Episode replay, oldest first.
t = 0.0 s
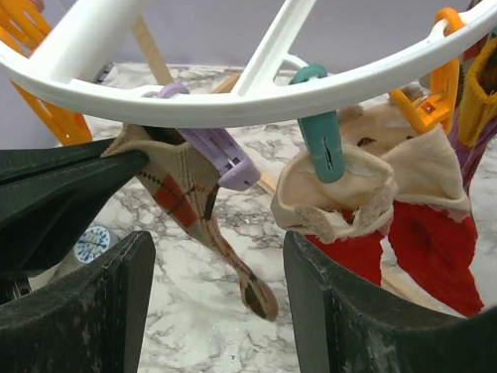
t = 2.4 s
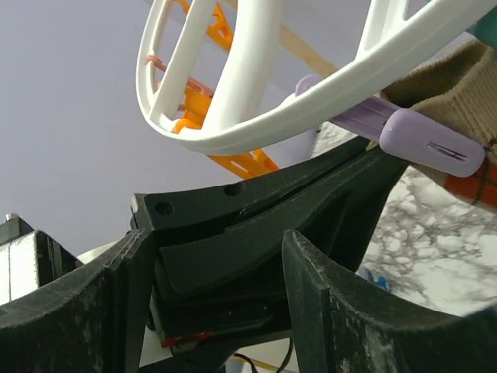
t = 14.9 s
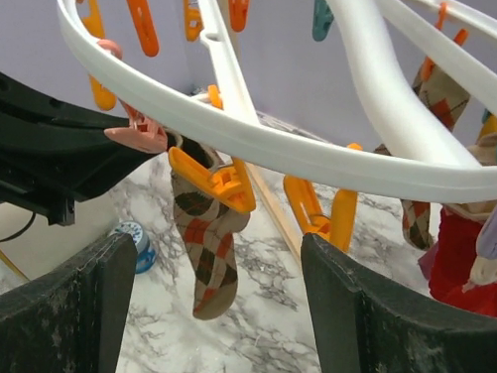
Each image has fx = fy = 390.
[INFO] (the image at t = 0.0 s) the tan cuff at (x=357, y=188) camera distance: 194mm
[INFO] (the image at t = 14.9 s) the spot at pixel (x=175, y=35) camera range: 941mm
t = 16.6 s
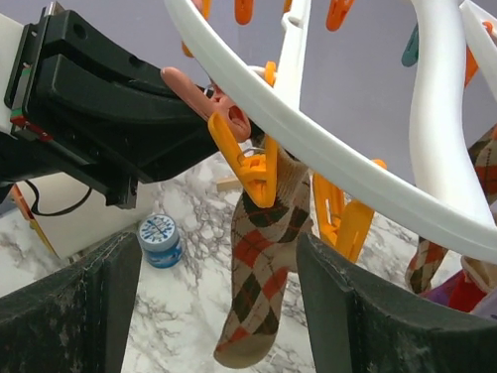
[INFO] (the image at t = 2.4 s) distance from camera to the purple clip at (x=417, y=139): 152mm
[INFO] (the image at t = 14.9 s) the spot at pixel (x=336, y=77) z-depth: 713mm
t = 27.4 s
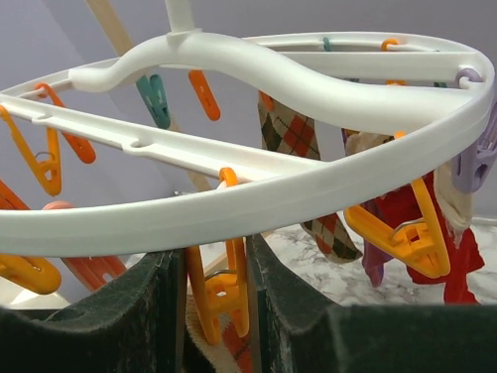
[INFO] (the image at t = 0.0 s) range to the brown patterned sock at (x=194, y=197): 201mm
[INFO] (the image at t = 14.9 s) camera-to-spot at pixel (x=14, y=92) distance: 226mm
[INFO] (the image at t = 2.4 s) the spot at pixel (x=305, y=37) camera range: 782mm
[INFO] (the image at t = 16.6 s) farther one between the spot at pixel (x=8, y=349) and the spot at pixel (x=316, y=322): the spot at pixel (x=316, y=322)
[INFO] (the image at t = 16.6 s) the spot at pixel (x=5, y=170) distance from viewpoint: 225mm
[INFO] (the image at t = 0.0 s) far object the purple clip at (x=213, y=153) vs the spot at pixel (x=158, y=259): the spot at pixel (x=158, y=259)
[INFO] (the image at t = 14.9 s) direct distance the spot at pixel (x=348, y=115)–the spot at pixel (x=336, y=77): 85mm
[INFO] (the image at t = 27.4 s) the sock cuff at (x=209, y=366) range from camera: 161mm
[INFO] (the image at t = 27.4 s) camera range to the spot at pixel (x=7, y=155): 709mm
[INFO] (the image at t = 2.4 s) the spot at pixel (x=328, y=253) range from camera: 180mm
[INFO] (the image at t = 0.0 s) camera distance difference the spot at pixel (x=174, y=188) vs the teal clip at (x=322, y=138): 27mm
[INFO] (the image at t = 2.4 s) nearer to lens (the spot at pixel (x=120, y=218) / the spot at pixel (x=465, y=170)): the spot at pixel (x=465, y=170)
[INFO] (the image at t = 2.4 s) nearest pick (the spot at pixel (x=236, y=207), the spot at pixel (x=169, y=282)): the spot at pixel (x=169, y=282)
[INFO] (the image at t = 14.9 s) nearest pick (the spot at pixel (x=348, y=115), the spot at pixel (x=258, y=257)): the spot at pixel (x=258, y=257)
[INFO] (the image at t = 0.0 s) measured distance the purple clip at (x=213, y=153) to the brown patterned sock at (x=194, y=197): 42mm
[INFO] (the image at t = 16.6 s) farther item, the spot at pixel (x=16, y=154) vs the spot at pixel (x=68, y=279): the spot at pixel (x=16, y=154)
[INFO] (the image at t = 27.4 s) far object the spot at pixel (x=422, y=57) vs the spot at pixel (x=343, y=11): the spot at pixel (x=343, y=11)
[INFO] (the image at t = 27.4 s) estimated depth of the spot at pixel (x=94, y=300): 81mm
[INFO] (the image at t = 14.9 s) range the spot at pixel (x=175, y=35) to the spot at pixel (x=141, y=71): 124mm
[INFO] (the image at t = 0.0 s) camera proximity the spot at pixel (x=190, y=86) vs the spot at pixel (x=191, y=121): the spot at pixel (x=191, y=121)
